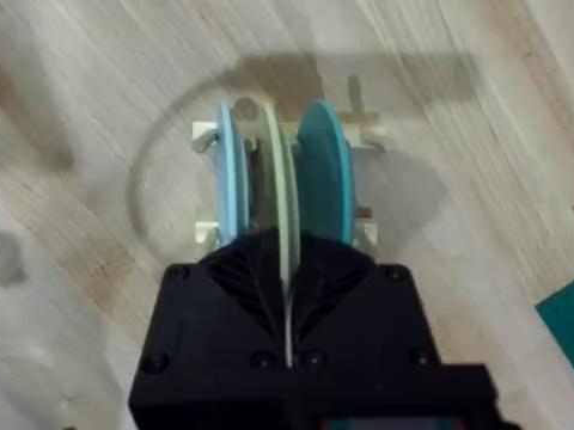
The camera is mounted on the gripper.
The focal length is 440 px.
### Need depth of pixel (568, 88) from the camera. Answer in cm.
Approximately 30.0cm

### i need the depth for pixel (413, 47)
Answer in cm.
Approximately 28.7cm

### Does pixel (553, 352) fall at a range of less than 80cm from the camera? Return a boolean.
True

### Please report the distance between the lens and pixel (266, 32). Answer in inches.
Approximately 11.0in

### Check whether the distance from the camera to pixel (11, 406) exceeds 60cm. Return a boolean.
False

